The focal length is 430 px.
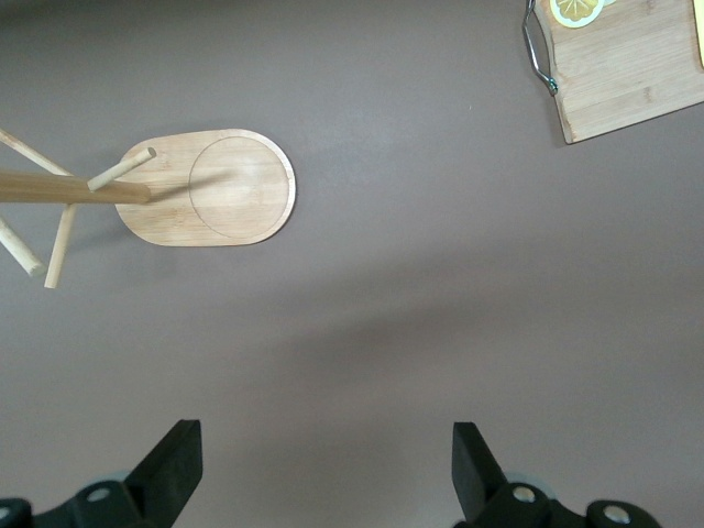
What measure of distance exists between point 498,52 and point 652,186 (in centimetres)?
25.0

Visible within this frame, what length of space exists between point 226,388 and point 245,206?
0.24 m

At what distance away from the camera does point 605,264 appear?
0.53 meters

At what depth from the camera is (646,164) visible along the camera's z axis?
1.682ft

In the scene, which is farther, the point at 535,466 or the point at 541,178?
the point at 535,466

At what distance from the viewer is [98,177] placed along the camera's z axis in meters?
0.38

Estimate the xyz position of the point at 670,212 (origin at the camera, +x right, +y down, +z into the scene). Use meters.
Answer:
(0.389, -0.069, 0.522)

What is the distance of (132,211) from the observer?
1.686 ft

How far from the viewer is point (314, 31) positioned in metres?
0.49

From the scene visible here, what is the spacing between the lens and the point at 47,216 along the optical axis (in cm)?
52.2

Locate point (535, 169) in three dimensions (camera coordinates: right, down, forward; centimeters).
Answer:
(21.7, -11.9, 51.3)

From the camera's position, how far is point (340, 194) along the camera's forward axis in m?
0.52

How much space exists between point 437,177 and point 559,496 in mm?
464

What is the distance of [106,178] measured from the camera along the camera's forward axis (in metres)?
0.38

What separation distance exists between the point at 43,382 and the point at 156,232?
10.11 inches

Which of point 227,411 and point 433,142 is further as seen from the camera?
point 227,411

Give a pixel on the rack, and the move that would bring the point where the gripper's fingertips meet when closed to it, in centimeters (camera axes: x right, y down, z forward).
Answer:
(110, 191), offset (-23.6, -14.0, 26.2)
